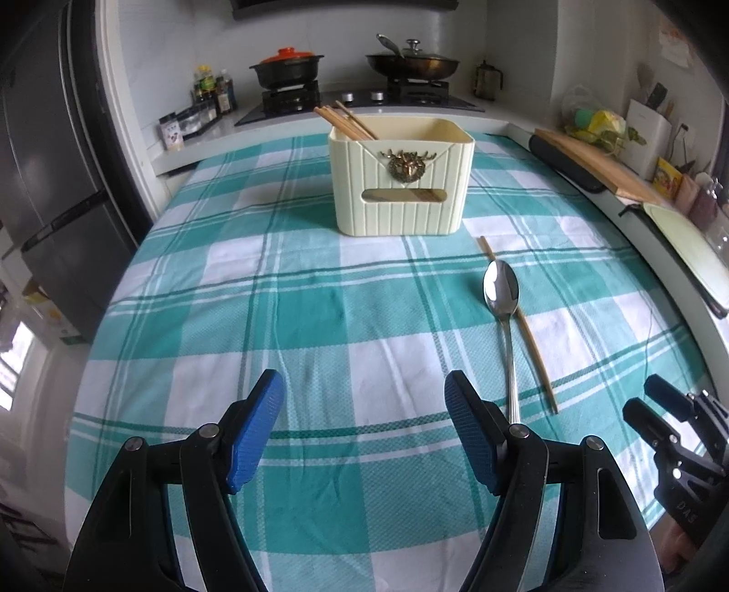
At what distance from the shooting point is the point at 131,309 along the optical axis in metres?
0.28

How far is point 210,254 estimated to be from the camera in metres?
0.34

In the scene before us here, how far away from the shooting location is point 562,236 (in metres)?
0.35

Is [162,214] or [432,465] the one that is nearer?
[432,465]

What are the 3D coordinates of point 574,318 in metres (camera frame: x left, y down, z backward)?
(-0.239, 0.018, -0.251)

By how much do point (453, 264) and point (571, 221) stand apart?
28.0 centimetres

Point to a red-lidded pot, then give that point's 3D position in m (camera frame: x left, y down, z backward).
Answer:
(287, 68), at (0.232, -0.724, -0.625)

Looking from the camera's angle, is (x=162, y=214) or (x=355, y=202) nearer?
(x=355, y=202)

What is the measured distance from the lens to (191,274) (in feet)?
1.04

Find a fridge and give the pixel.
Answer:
[49, 182]

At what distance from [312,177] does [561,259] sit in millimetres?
424

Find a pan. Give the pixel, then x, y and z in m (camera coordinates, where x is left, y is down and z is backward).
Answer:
(413, 63), at (-0.153, -0.720, -0.614)

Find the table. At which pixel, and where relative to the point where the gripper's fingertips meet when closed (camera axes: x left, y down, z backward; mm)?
(291, 319), offset (68, -18, -137)

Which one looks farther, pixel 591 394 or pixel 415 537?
pixel 591 394

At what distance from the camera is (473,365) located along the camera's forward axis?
8.97 inches

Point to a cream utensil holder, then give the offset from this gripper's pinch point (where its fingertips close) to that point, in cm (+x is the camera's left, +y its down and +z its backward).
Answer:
[401,177], offset (-4.2, -16.7, -14.8)

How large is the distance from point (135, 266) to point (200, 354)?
25.1cm

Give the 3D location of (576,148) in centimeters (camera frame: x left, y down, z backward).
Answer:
(-50.8, -36.3, -44.6)

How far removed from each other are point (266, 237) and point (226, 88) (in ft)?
3.22

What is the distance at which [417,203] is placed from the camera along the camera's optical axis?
308 mm

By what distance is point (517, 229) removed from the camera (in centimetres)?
35.3

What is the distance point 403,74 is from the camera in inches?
26.25
